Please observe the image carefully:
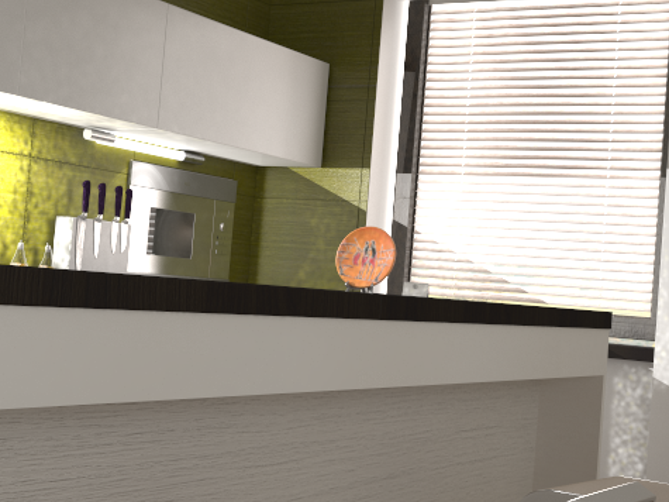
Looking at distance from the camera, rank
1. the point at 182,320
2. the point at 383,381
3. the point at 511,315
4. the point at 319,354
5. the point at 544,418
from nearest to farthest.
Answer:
1. the point at 182,320
2. the point at 319,354
3. the point at 383,381
4. the point at 511,315
5. the point at 544,418

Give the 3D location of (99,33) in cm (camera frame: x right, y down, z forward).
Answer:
(-75, -69, 398)

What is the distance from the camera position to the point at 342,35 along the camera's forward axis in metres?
5.16

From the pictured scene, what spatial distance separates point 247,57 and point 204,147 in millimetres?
376

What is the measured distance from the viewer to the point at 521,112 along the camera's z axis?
494 centimetres

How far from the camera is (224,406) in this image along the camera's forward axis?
8.20ft

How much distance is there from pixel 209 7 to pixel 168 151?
648 mm

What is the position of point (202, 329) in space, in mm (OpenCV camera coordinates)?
(-220, 130, 2086)

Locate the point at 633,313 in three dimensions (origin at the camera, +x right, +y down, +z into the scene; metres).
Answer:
(3.60, 0.75, 14.99)

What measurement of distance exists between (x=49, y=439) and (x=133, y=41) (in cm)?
227

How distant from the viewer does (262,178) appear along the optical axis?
532cm

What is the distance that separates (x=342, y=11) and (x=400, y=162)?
670 millimetres

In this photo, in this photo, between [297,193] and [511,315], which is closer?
[511,315]

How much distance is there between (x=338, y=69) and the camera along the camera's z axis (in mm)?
5161

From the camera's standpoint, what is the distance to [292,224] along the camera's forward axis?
5226mm

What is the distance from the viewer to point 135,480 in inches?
89.8

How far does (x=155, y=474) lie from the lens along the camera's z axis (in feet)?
7.64

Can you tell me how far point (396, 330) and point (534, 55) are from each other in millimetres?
12350

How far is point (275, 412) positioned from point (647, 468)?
2.06 metres

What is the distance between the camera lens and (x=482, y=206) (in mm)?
5009

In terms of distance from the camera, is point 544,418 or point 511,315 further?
point 544,418

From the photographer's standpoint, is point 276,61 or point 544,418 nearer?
point 544,418

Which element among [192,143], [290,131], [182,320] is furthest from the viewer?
[290,131]
